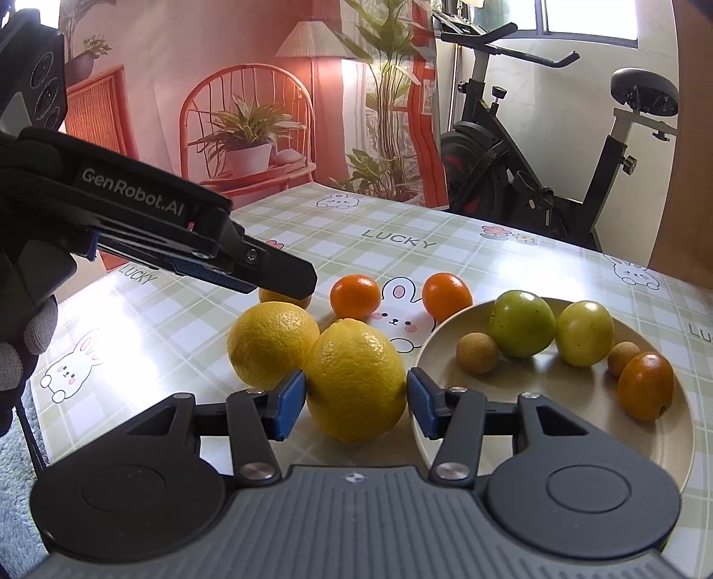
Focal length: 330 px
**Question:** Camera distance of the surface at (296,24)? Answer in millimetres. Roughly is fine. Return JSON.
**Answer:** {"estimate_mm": 712}

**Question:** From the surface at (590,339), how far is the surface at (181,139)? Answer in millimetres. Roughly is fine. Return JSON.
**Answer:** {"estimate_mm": 945}

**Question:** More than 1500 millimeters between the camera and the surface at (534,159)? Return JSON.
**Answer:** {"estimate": false}

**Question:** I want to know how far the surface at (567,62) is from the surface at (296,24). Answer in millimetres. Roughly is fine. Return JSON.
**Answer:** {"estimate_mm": 906}

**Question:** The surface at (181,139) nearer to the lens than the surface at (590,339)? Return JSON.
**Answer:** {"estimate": false}

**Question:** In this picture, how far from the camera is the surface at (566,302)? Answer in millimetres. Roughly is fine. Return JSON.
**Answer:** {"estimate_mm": 224}

